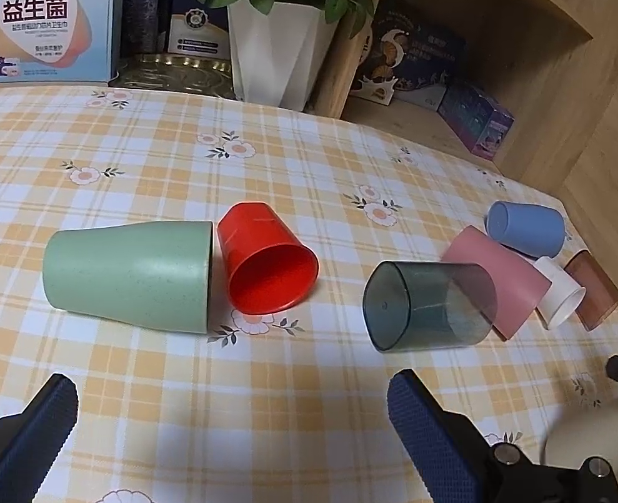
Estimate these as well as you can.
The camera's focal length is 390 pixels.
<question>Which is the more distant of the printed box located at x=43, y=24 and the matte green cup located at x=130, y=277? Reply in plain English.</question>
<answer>The printed box.</answer>
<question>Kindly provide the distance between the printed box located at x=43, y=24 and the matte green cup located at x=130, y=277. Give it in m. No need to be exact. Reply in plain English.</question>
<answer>0.54 metres or so.</answer>
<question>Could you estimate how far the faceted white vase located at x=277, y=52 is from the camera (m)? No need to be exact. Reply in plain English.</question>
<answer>That's 0.49 metres.</answer>
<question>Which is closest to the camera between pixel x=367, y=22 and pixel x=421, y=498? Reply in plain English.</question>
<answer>Pixel x=421, y=498 is closer.</answer>
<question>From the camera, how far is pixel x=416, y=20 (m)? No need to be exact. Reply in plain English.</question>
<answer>It's 0.65 metres away.</answer>
